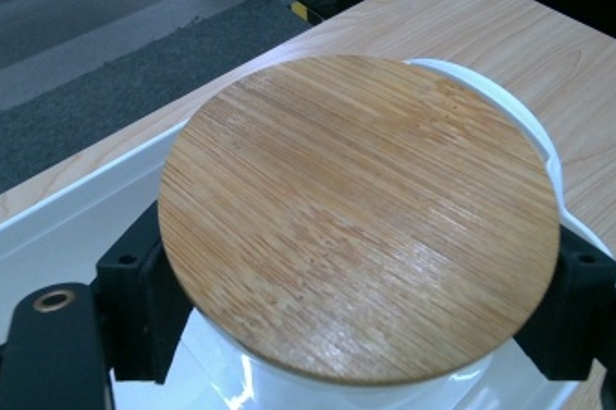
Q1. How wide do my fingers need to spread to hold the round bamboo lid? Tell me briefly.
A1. Probably around 0.069 m.

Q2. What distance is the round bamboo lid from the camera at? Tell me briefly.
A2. Somewhere near 0.069 m.

